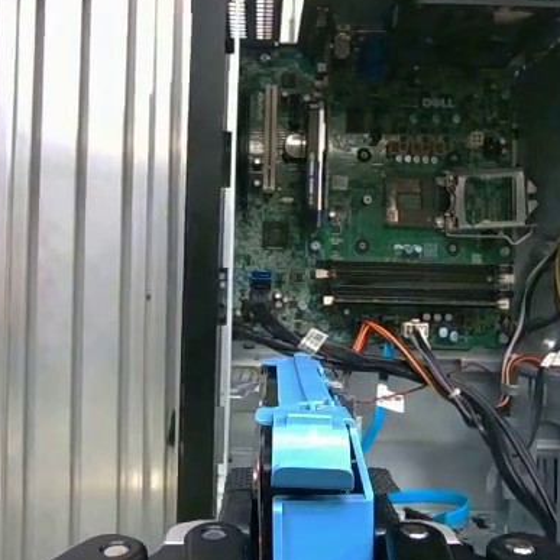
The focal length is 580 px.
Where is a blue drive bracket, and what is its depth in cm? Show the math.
Pixel: (320, 481)
Edge pixels: (272, 490), (369, 480)
Size in pixels = √((369 − 272)² + (490 − 480)²) = 98 px
Physical size ≈ 2.1 cm
Distance = focal length × physical size / size in pixels = 580 × 2.1 / 98 = 12.4 cm
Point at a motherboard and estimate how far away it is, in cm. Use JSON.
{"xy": [381, 210], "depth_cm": 47.1}
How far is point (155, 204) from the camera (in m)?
0.490
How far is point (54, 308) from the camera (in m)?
0.485
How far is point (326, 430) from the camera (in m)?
0.135
